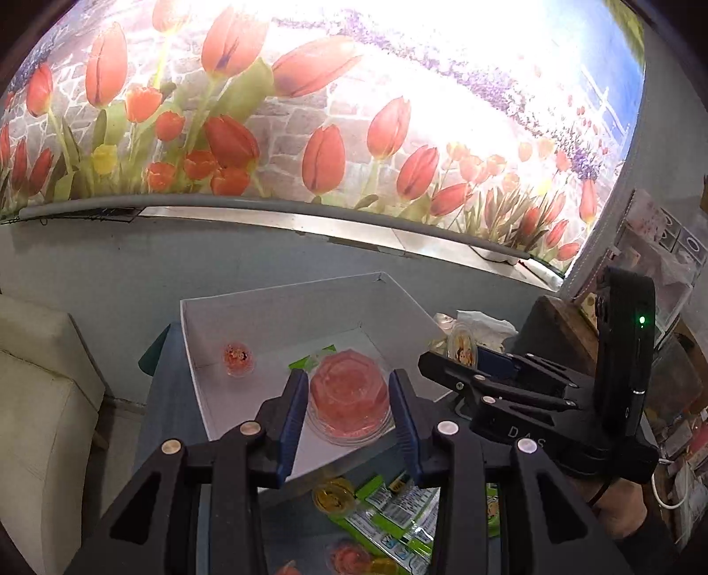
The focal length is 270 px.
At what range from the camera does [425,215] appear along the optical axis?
1.424ft

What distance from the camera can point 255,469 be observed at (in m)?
0.065

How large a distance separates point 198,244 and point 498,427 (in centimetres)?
46.1

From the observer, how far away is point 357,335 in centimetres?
45.8

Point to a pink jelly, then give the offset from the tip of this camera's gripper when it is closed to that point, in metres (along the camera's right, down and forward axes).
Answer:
(348, 389), offset (0.000, 0.002, -0.015)

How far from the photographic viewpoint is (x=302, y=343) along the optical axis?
1.341ft

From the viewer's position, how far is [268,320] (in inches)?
13.26

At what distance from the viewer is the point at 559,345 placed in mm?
661

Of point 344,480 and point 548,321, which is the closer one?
point 344,480

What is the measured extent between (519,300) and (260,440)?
2.415 ft

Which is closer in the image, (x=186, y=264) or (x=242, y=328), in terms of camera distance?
(x=242, y=328)

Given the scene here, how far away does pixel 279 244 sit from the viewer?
1.405 feet

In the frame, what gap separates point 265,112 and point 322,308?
0.280 m

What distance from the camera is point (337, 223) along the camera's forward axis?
0.479m

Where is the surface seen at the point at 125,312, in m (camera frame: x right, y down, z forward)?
(-0.482, 0.014, 0.438)

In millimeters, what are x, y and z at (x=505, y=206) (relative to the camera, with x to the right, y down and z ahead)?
(311, -199, 453)

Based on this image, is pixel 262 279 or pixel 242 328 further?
pixel 262 279

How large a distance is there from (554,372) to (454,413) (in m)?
0.243
